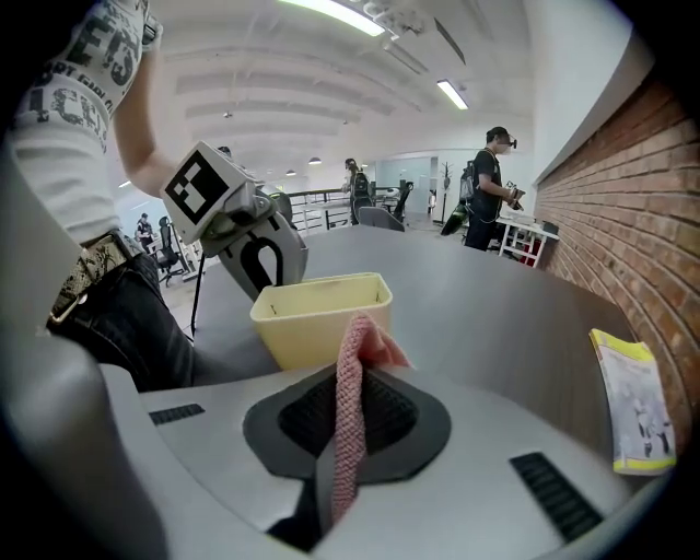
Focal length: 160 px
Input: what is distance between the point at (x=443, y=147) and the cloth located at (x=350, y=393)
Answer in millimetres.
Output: 5697
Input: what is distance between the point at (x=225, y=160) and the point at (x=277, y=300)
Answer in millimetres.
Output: 145
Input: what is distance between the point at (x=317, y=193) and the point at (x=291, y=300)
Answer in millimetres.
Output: 3857
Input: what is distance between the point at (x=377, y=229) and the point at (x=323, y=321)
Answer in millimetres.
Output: 797
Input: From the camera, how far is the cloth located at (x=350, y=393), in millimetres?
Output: 84
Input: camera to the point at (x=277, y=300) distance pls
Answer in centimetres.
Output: 16.3
